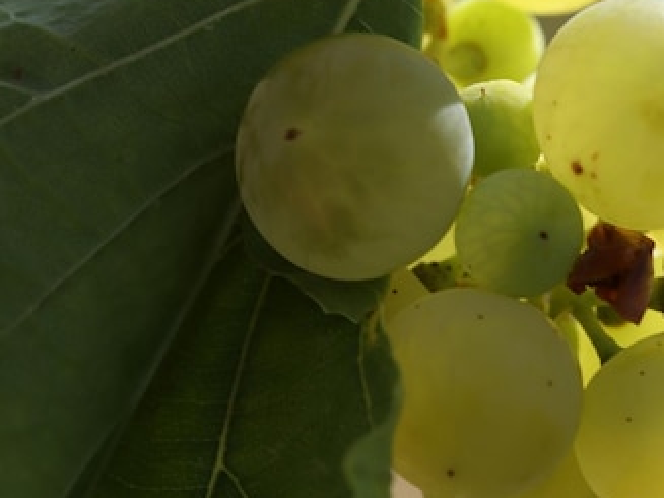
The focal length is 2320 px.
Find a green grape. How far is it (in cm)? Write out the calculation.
Position in the image: (354, 155)
Opposite edges: (321, 275), (384, 37)
Apparent size = √((384 - 321)² + (275 - 37)²) = 246 px
Physical size ≈ 1.7 cm
Distance = focal length · physical size / apparent size = 2320 · 1.7 / 246 = 16.0 cm
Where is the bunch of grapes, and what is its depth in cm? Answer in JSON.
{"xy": [482, 127], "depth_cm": 17.3}
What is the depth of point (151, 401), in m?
0.172
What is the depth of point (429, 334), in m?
0.159
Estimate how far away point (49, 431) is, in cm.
16.1
